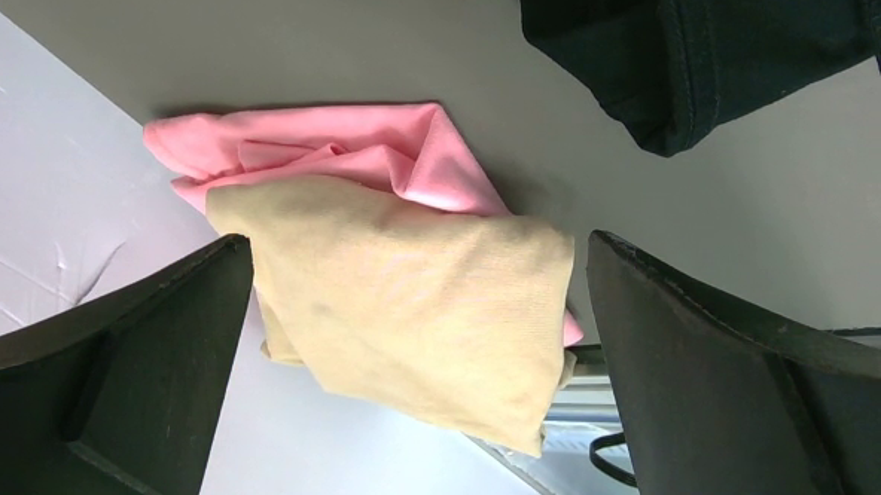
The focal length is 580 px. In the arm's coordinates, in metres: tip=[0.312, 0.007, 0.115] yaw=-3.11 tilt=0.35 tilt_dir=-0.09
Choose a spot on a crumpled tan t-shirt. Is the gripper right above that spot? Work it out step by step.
Crumpled tan t-shirt: pixel (405, 312)
Going straight down, the gripper lands at: (511, 33)
Error right in the picture ≈ -0.023 m
Error up in the picture ≈ -0.121 m
Picture right, in the arm's axes = (cos(yaw), sin(yaw)) = (cos(-3.11), sin(-3.11)) = (-1.000, -0.032)
Picture up, in the arm's axes = (-sin(yaw), cos(yaw)) = (0.032, -1.000)
Move = error right · picture right + error up · picture up = -0.023 · (-1.000, -0.032) + (-0.121) · (0.032, -1.000) = (0.019, 0.122) m
New position = tip + move = (0.312, 0.007) + (0.019, 0.122) = (0.331, 0.129) m
Length of the move = √(0.019² + 0.122²) = 0.123 m
Lined up (within 0.02 m)? 0.123 ≥ 0.02, so no
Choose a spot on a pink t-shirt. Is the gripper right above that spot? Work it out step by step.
Pink t-shirt: pixel (332, 149)
Going straight down, the gripper lands at: (511, 33)
Error right in the picture ≈ -0.077 m
Error up in the picture ≈ -0.077 m
Picture right, in the arm's axes = (cos(yaw), sin(yaw)) = (cos(-3.11), sin(-3.11)) = (-1.000, -0.032)
Picture up, in the arm's axes = (-sin(yaw), cos(yaw)) = (0.032, -1.000)
Move = error right · picture right + error up · picture up = -0.077 · (-1.000, -0.032) + (-0.077) · (0.032, -1.000) = (0.075, 0.079) m
New position = tip + move = (0.312, 0.007) + (0.075, 0.079) = (0.387, 0.086) m
Length of the move = √(0.075² + 0.079²) = 0.109 m
Lined up (within 0.02 m)? 0.109 ≥ 0.02, so no
